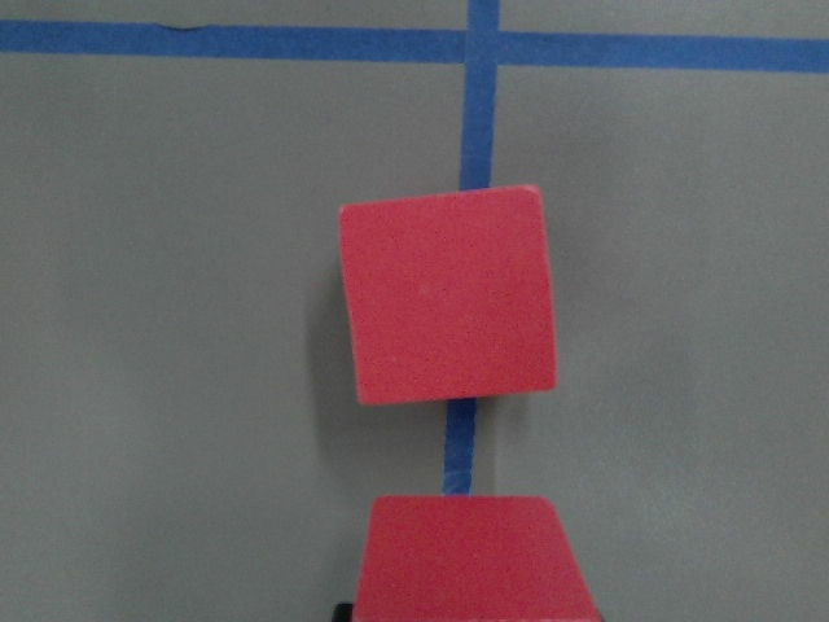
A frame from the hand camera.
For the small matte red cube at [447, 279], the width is 5.0cm.
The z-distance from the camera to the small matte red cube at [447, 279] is 14.6cm.
